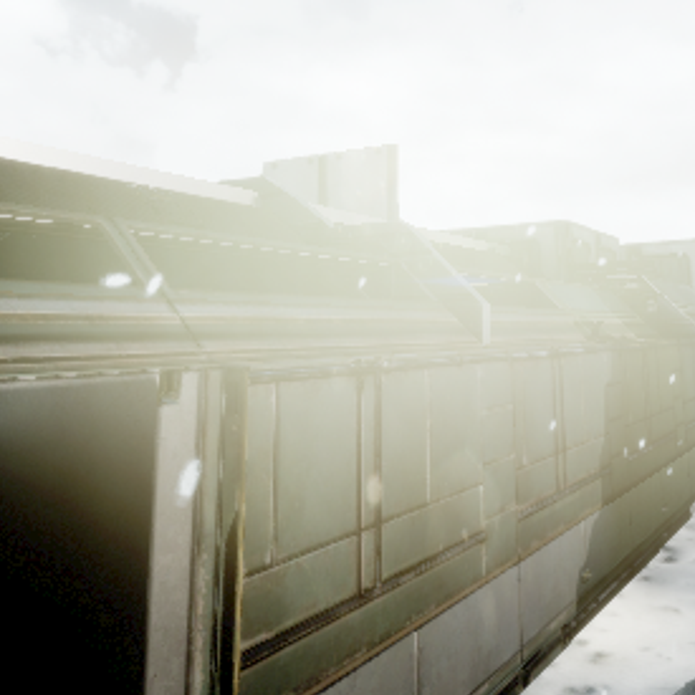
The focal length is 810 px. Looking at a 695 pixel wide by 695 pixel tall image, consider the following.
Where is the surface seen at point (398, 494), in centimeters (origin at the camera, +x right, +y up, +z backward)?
(40, -96, -600)

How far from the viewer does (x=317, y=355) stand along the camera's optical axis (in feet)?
18.7

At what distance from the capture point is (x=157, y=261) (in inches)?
401

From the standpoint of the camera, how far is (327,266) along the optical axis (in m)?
8.82

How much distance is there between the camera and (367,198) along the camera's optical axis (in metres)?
17.2

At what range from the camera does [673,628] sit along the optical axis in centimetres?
899

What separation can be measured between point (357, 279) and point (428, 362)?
8.67 m

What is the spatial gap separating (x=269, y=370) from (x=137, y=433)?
824 mm

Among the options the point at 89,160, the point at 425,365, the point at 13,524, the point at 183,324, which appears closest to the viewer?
the point at 13,524

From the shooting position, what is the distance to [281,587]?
16.4 ft

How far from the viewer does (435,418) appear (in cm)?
645

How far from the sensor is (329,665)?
5382 millimetres

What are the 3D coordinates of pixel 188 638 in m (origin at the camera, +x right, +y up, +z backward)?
(-0.74, -1.38, -4.66)

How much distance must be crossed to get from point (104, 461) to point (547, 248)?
11970 mm

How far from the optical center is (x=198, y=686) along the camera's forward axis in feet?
15.5

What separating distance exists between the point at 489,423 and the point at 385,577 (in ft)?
6.10

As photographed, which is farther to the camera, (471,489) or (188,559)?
(471,489)

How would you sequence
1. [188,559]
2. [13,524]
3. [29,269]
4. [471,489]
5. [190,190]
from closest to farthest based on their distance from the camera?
[13,524] → [188,559] → [471,489] → [190,190] → [29,269]

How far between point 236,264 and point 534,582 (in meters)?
4.57

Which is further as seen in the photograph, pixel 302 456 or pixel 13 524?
pixel 302 456

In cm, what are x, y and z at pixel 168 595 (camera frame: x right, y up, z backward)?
(-82, -114, -453)

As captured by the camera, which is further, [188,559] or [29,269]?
[29,269]

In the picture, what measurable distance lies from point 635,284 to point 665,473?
3.43 metres
